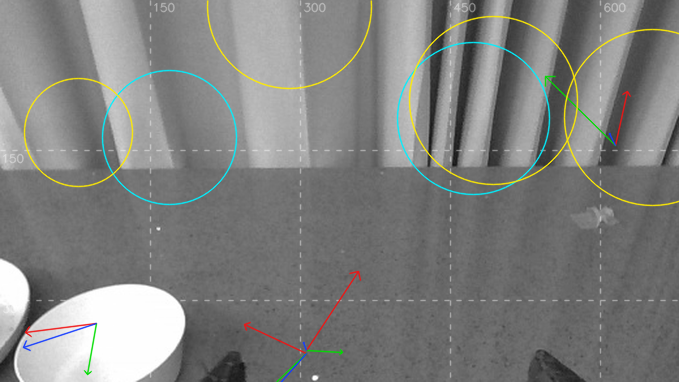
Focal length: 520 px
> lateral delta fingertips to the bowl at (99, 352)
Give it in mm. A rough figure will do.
209 mm left.
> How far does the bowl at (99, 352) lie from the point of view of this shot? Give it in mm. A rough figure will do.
425 mm.
